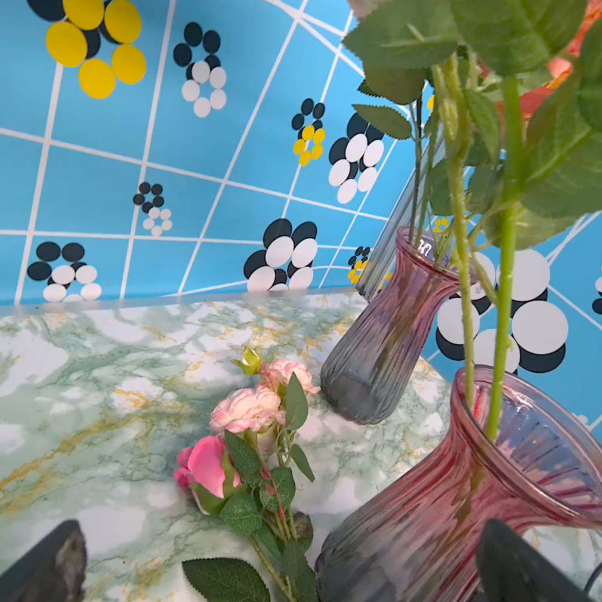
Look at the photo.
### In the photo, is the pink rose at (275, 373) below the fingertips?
No.

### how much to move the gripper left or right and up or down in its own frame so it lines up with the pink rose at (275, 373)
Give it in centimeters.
Aligning the claw with the pink rose at (275, 373) in the end effector's frame takes 0.4 centimeters to the right and 16.8 centimeters down.

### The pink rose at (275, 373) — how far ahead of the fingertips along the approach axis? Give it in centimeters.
In the pointing direction, the distance still to close between the jaws and the pink rose at (275, 373) is 30.7 centimeters.

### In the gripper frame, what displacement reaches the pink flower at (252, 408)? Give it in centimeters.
In the end effector's own frame, reaching the pink flower at (252, 408) takes a move of 2.0 centimeters to the left, 16.5 centimeters down and 24.7 centimeters forward.

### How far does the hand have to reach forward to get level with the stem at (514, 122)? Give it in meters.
The forward distance from the fingertips along the approach axis to the stem at (514, 122) is 0.082 meters.

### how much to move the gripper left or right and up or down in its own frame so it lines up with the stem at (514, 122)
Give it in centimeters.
To center the stem at (514, 122) on the tool axis, the gripper moves 7.9 centimeters to the right and 8.1 centimeters up.

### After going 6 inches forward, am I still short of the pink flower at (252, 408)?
yes

